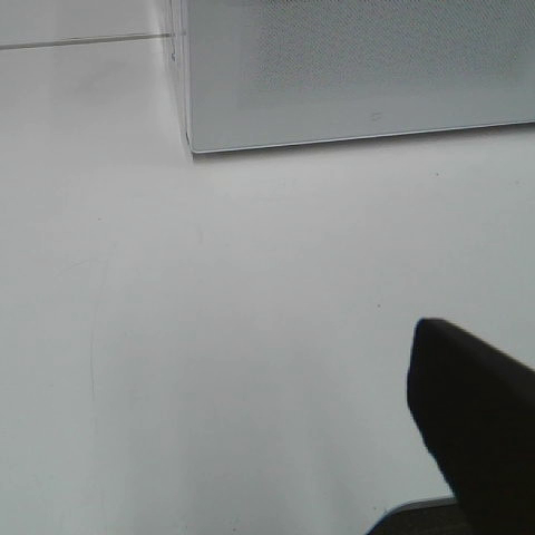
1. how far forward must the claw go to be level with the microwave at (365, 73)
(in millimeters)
About 414 millimeters along the axis.
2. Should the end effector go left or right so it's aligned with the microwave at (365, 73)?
Going by the photo, right.
